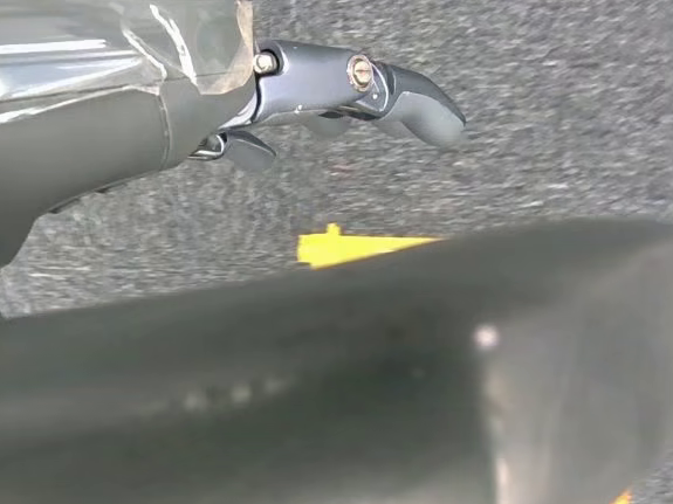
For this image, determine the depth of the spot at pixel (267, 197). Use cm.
Approximately 56.1 centimeters.

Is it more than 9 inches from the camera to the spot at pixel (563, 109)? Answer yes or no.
Yes.

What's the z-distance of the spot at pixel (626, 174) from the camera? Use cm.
Approximately 57.2 centimeters.

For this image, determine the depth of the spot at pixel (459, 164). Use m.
Approximately 0.562 meters.

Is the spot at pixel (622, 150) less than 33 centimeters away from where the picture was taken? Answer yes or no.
No.

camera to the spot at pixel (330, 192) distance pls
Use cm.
Approximately 56.2 centimeters.

